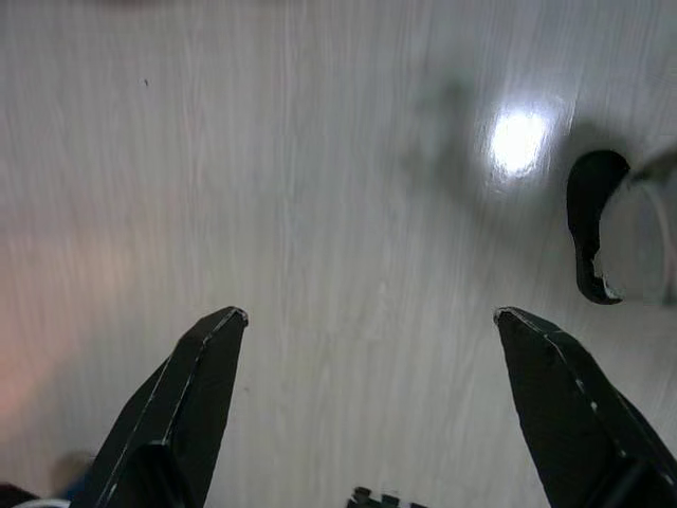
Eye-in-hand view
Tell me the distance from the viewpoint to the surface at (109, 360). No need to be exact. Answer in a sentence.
The z-distance from the camera to the surface at (109, 360) is 86 cm.
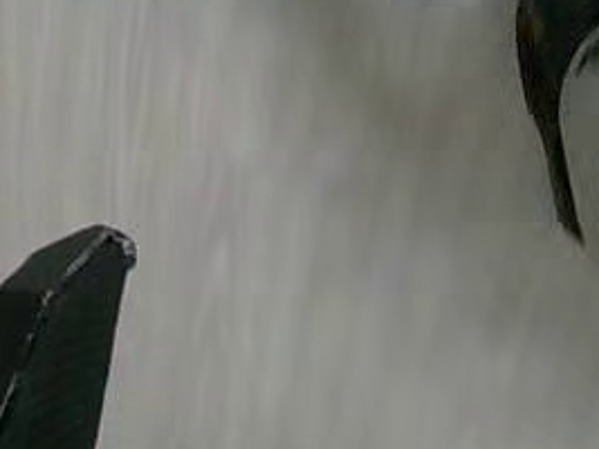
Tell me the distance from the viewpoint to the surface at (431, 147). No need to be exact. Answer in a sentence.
The z-distance from the camera to the surface at (431, 147) is 62 cm.
